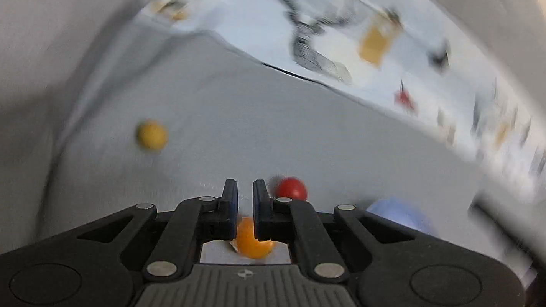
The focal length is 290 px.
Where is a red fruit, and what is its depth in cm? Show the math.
Location: (292, 187)
Opposite edges: (275, 186), (307, 190)
Size in the image = sqrt((307 - 275)**2 + (190 - 186)**2) = 32 px
True size ~ 3.4 cm
Depth = focal length * true size / size in the image = 290 * 3.4 / 32 = 30.8 cm
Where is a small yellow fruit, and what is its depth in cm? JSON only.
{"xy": [152, 134], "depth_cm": 25.4}
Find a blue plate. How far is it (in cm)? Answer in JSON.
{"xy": [397, 212], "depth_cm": 33.6}
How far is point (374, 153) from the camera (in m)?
0.407
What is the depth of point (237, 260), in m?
0.241
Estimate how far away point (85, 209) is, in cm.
20.7
